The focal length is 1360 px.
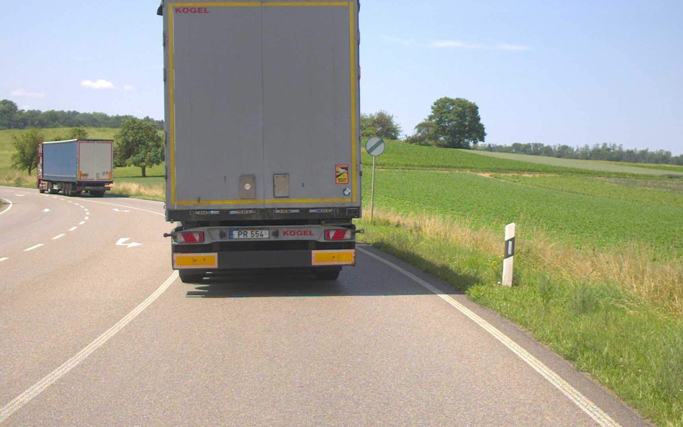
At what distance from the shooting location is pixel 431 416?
9.06m

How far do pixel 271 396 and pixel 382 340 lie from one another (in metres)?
3.28

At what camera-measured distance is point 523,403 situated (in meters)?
9.54

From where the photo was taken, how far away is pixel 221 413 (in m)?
8.94

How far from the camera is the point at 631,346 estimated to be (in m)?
12.5

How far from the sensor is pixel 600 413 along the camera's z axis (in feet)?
29.9

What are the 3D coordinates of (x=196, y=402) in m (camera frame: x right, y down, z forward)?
(-1.01, 1.32, 9.54)

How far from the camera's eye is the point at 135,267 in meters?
24.1

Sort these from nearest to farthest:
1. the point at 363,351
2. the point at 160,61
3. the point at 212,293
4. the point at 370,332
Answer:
the point at 363,351 < the point at 370,332 < the point at 160,61 < the point at 212,293

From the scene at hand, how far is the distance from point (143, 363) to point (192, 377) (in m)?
0.82

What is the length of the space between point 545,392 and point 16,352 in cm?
492

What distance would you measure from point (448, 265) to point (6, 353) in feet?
38.9

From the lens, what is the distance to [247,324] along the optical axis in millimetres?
14518

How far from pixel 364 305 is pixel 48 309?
12.5ft

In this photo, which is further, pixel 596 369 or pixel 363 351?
pixel 363 351

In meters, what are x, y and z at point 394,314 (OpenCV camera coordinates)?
(0.61, 1.15, 15.61)

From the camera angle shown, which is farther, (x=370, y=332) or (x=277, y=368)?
(x=370, y=332)

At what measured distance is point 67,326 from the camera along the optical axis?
14.3 meters

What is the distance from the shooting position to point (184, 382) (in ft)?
34.0

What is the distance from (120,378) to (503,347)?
3.79 meters

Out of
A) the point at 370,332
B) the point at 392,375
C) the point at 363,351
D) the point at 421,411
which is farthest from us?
the point at 370,332

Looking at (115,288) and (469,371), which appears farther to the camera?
(115,288)

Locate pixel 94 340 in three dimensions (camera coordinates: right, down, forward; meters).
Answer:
(-2.37, 1.21, 13.11)
